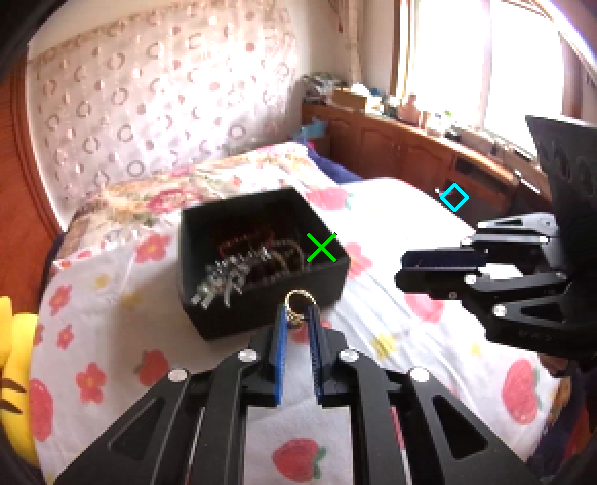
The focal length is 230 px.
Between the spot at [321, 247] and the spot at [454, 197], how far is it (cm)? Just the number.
117
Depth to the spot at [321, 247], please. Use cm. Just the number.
21
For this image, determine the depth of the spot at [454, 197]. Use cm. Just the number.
99
